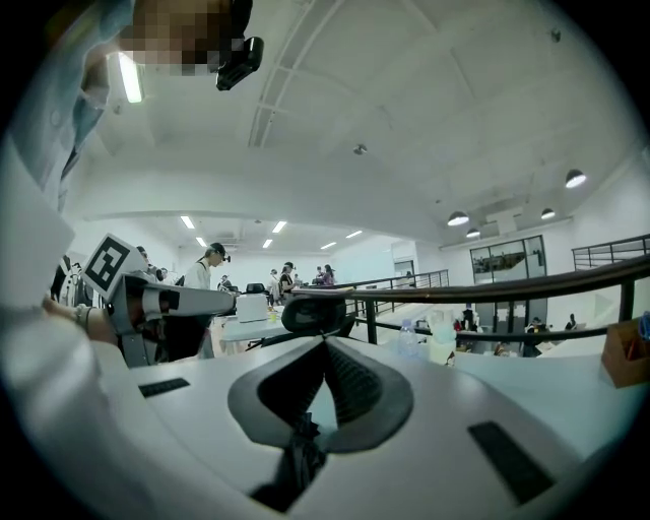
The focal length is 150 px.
Q: How far does the surface at (359, 218) lie from the point of view of this shot? Report lengths in m. Tell me briefly.
A: Measured from the camera, the surface at (359, 218) is 3.22 m away.
Q: At what distance from the camera does the surface at (443, 266) appear? Report lengths in m. Tell me briefly.
A: The camera is separated from the surface at (443, 266) by 5.80 m.
Q: The surface at (316, 170) is how far from the surface at (387, 269)? Report lengths in m. Tell me briefly.
A: The distance from the surface at (387, 269) to the surface at (316, 170) is 4.09 m.
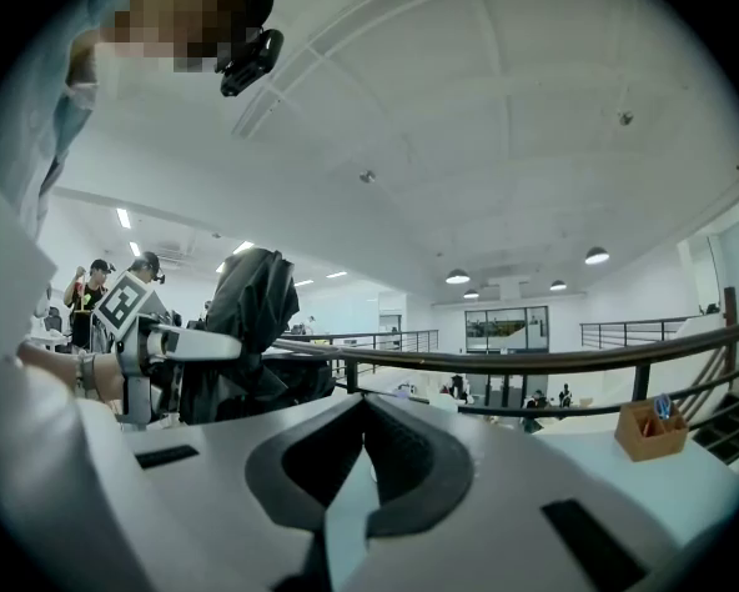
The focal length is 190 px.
Q: How far does the surface at (320, 366) lie from the point of view of this shot? Report lengths in m. Tell me briefly.
A: Measured from the camera, the surface at (320, 366) is 0.52 m away.
Q: At what distance from the camera does the surface at (352, 143) appear? Report lengths in m. Tell me briefly.
A: The camera is separated from the surface at (352, 143) by 2.21 m.
Q: The surface at (543, 299) is how far from the surface at (486, 392)? Report lengths in m. Tell me briefly.
A: The distance from the surface at (486, 392) to the surface at (543, 299) is 4.65 m.
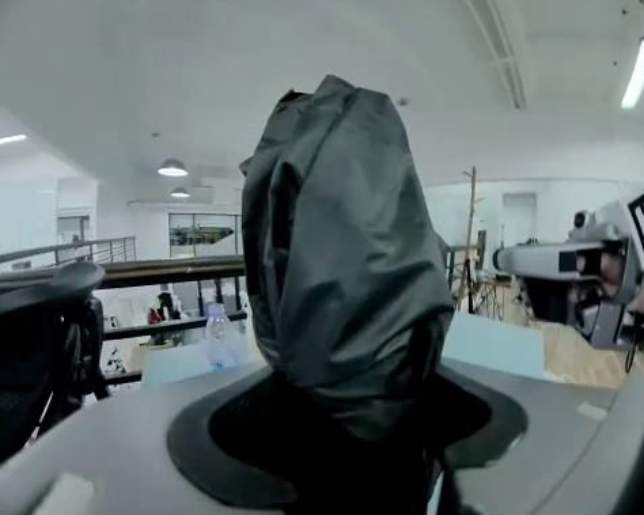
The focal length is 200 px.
Q: How far does the surface at (477, 332) lie from the point of view of this shot? Report lengths in m. Tell me briefly.
A: Measured from the camera, the surface at (477, 332) is 0.69 m away.
Q: At what distance from the camera does the surface at (220, 152) appear? Report lengths in m. Tell me briefly.
A: The camera is separated from the surface at (220, 152) by 5.04 m.
Q: The surface at (212, 112) is how far from the surface at (220, 152)? Report lengths in m. Tell me briefly.
A: The distance from the surface at (220, 152) to the surface at (212, 112) is 1.80 m.
